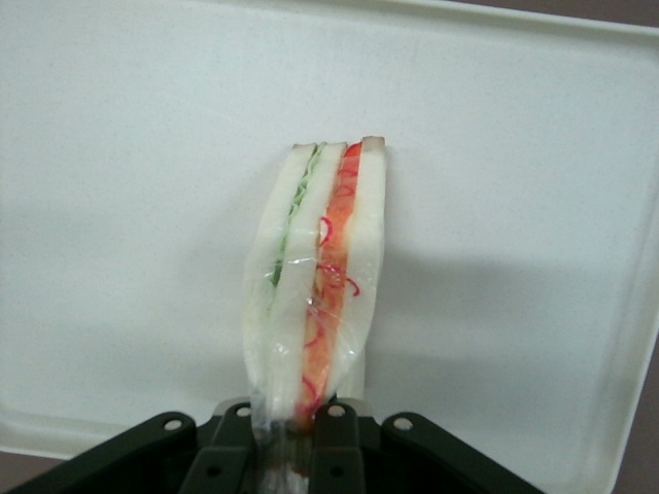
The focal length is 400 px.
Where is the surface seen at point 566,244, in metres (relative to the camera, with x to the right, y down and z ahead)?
(0.122, -0.004, 0.207)

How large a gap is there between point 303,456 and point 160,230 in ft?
0.49

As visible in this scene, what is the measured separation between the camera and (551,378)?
0.22m

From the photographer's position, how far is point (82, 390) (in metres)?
0.23

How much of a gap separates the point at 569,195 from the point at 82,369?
11.21 inches

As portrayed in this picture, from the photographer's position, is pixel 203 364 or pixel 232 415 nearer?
pixel 232 415

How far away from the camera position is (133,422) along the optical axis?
235mm

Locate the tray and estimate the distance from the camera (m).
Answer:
[124, 206], 0.213 m

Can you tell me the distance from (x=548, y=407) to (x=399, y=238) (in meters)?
0.13

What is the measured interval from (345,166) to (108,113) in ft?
0.43

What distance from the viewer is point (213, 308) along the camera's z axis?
0.724 feet

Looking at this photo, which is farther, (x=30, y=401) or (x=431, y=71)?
(x=30, y=401)

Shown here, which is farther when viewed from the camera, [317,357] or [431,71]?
[431,71]

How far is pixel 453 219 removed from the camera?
0.21 m

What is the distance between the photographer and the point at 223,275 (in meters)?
0.22

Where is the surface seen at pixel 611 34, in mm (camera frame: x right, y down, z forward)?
(133, -104, 190)

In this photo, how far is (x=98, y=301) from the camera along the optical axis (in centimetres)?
22.3

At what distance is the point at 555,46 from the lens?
191 millimetres
